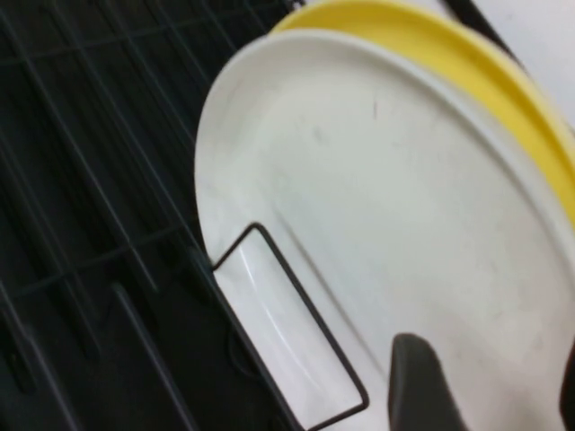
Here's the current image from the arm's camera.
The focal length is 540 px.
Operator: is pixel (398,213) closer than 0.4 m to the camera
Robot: Yep
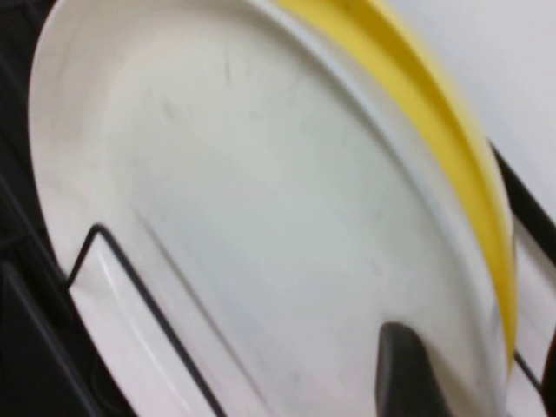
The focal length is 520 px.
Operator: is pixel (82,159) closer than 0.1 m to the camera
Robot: Nope
